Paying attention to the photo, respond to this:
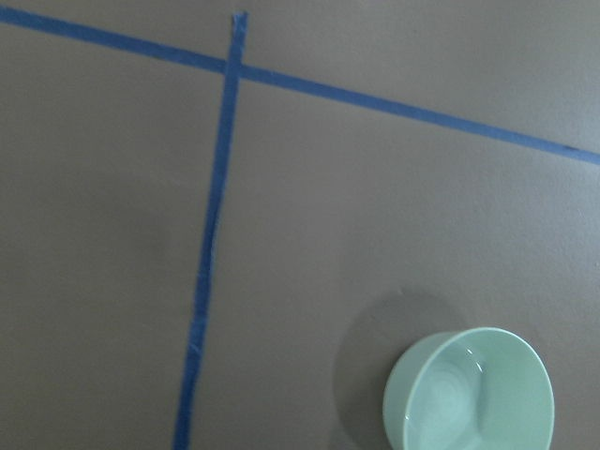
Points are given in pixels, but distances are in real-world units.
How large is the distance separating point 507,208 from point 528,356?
11.9 cm

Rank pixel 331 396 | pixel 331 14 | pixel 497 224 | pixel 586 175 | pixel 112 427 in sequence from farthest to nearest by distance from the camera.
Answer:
1. pixel 586 175
2. pixel 497 224
3. pixel 331 14
4. pixel 331 396
5. pixel 112 427

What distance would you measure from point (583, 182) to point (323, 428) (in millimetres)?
307

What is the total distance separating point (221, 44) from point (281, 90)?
4.8cm

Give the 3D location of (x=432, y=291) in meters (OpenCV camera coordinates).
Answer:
(0.098, 0.047, 0.323)

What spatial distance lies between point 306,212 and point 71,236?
142 millimetres

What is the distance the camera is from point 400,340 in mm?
311

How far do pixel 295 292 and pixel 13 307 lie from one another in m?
0.160

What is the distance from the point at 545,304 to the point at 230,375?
262 mm

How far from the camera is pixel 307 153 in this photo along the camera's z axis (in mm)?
297

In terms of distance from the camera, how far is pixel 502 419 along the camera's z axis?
1.016 ft

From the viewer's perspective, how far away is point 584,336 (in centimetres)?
37.1

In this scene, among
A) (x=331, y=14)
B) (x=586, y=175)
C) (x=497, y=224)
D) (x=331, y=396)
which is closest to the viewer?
(x=331, y=396)

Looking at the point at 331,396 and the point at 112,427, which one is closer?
the point at 112,427

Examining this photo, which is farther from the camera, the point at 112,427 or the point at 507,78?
the point at 507,78

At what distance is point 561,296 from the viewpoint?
1.198 feet

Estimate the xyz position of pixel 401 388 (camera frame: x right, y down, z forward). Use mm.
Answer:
(63, 101, 272)

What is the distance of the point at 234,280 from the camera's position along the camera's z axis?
27.4 cm

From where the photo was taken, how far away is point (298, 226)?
11.47 inches

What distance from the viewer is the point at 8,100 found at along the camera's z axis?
0.786 feet

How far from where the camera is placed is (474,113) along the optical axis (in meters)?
0.348

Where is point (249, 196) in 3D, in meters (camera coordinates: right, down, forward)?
(-0.033, -0.020, 0.281)

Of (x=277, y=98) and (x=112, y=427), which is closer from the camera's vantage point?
(x=112, y=427)
